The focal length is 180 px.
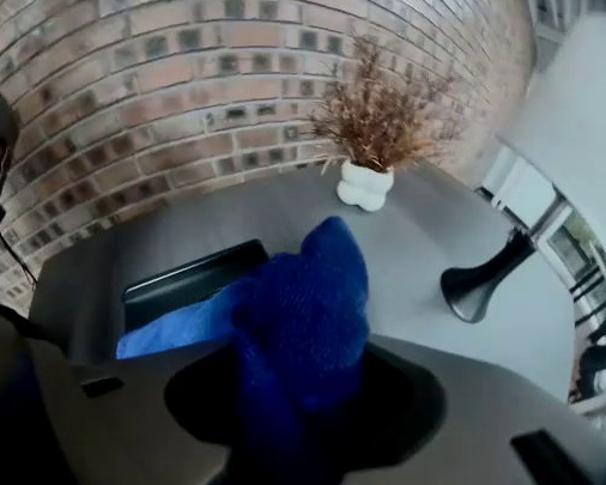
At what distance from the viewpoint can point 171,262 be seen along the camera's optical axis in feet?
0.764

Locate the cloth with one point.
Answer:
[302,309]

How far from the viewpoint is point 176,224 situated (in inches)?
11.09

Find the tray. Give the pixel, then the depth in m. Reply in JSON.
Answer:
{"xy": [188, 278], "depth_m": 0.144}

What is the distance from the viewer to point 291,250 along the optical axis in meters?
0.265

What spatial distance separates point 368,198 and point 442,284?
0.189m

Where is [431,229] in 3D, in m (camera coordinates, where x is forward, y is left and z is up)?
(0.320, -0.259, 0.026)

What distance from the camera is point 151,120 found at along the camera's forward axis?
271 millimetres

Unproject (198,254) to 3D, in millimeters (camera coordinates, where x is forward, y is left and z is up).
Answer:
(247, 157, -18)

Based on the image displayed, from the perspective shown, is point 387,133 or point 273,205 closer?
point 387,133

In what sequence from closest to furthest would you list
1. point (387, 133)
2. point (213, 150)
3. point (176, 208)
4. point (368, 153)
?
point (387, 133), point (368, 153), point (176, 208), point (213, 150)

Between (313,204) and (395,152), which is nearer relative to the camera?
(395,152)

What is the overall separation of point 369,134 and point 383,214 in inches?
6.30

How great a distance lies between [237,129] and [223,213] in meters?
0.240

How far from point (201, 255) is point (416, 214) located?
0.410 metres

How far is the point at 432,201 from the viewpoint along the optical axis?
1.273 feet

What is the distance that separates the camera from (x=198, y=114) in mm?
317

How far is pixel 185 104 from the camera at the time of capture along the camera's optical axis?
0.288m

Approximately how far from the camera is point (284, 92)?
36.9 cm
